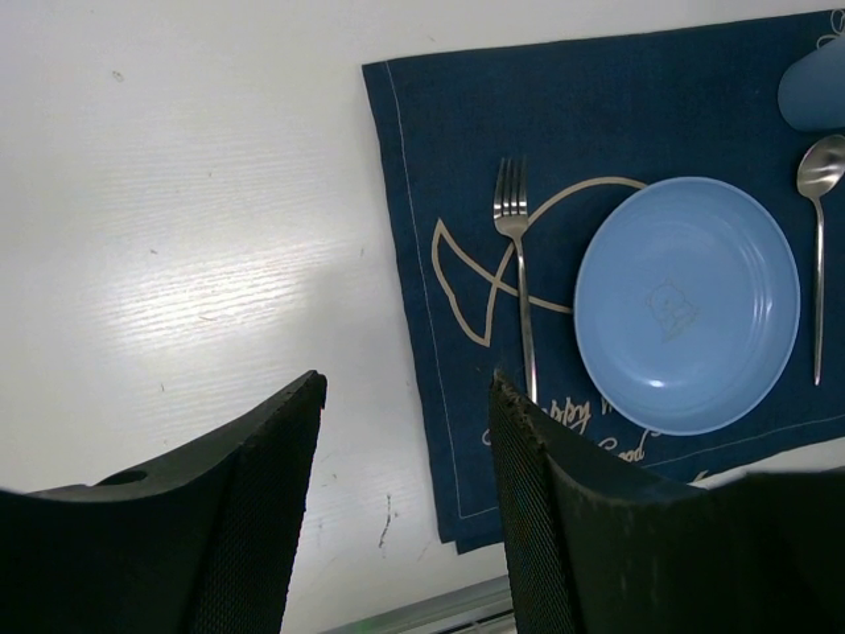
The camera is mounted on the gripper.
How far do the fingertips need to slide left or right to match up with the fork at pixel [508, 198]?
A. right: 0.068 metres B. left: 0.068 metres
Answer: A.
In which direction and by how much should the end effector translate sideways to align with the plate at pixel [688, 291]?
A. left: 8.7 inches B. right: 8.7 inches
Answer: B.
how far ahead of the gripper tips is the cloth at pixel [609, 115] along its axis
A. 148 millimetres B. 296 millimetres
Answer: B.
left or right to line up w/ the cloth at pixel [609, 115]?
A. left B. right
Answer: B.
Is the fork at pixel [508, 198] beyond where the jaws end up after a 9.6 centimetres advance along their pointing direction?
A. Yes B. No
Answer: A.
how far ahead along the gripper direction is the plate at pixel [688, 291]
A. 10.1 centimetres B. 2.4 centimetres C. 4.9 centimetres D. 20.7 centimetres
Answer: D.
